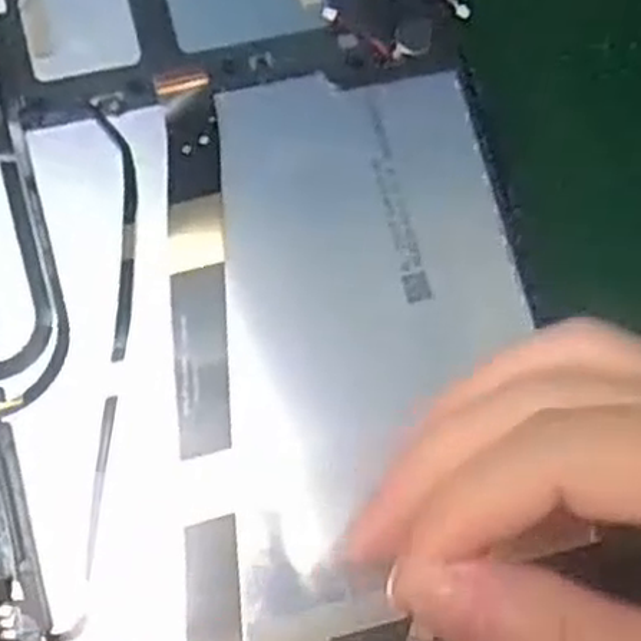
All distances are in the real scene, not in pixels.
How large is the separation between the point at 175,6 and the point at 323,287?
0.284ft

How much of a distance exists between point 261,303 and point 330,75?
65 millimetres

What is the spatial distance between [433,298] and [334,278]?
0.026m

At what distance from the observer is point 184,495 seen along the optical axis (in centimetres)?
24.0

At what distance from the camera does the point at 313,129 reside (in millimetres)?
270

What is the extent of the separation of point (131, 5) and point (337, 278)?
0.092m

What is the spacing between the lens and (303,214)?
265 mm

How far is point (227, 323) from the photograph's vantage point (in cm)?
25.5

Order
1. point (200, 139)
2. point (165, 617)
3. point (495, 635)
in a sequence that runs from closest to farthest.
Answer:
point (495, 635)
point (165, 617)
point (200, 139)

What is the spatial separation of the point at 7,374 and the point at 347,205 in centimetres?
9.7

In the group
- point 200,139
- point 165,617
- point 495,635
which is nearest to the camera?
point 495,635

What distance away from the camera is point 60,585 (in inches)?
9.15

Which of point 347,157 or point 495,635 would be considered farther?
point 347,157

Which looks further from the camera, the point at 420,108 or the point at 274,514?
the point at 420,108

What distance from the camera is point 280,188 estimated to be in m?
0.266

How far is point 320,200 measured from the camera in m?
0.266

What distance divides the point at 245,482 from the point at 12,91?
0.116m

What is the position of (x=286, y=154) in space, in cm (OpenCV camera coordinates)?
(-0.9, -4.3, 26.8)

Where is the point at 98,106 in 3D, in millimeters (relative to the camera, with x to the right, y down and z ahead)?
(-58, -55, 266)

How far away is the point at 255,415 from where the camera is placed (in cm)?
25.0

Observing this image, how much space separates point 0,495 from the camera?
236 mm

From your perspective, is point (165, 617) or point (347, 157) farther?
point (347, 157)

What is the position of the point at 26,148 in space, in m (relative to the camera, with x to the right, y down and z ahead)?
(-0.075, -0.044, 0.262)
